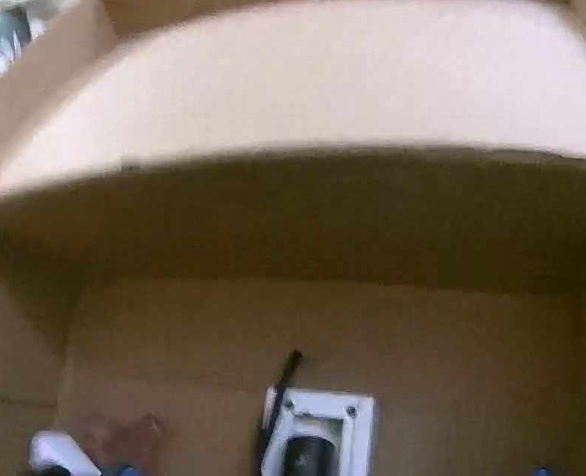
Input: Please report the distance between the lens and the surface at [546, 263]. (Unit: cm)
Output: Around 15.0 cm.
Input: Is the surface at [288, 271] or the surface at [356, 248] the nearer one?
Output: The surface at [356, 248] is in front.
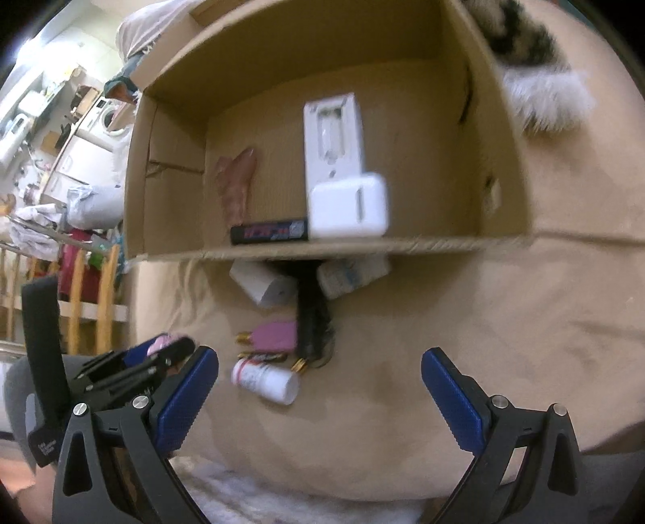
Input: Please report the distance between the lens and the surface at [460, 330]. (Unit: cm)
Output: Around 14.4 cm.
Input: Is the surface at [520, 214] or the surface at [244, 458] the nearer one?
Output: The surface at [520, 214] is in front.
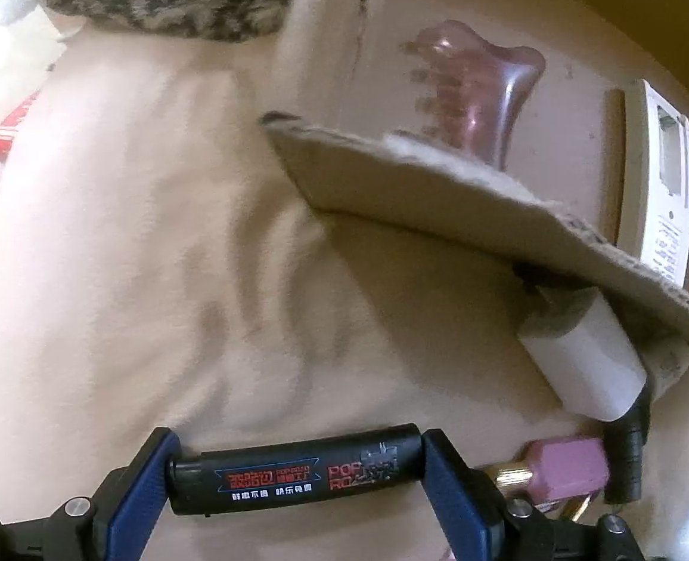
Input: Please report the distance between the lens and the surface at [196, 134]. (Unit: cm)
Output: Around 13.3 cm.
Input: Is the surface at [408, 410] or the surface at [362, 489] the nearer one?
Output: The surface at [362, 489] is in front.
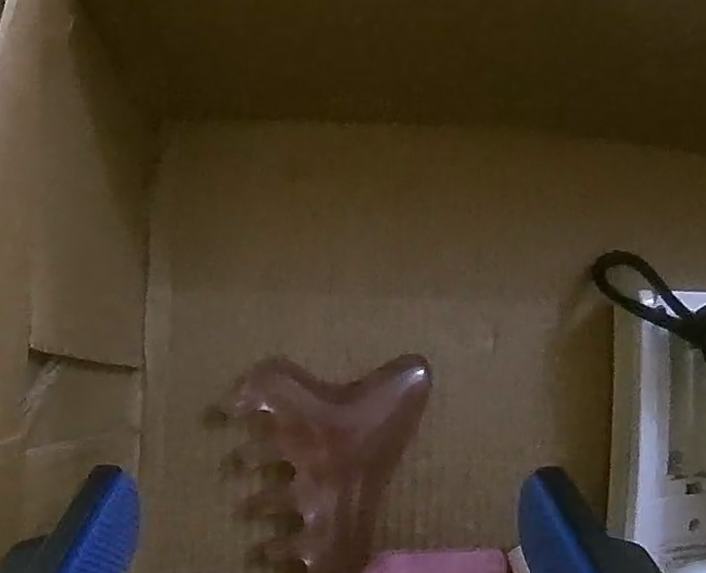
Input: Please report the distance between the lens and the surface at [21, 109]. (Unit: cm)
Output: Around 10.6 cm.
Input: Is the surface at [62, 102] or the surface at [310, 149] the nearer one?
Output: The surface at [62, 102] is in front.
